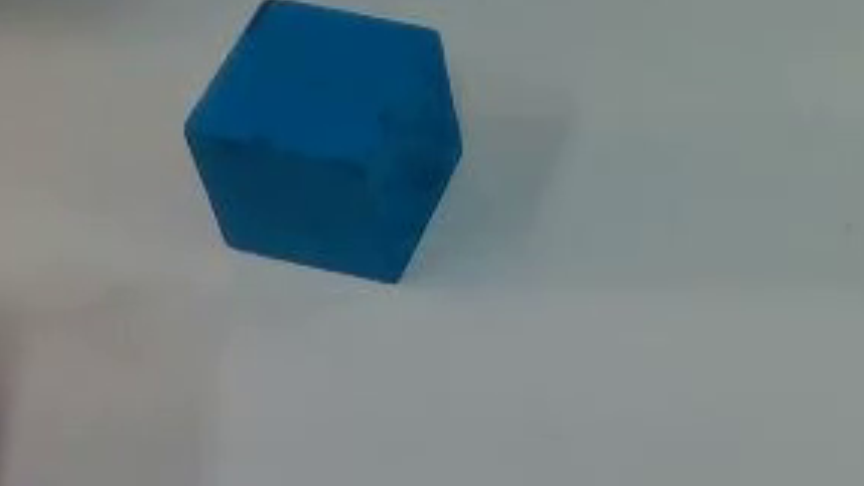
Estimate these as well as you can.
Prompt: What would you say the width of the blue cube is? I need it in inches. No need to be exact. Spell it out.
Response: Three inches.

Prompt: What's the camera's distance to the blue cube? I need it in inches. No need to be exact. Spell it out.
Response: Eighteen inches.

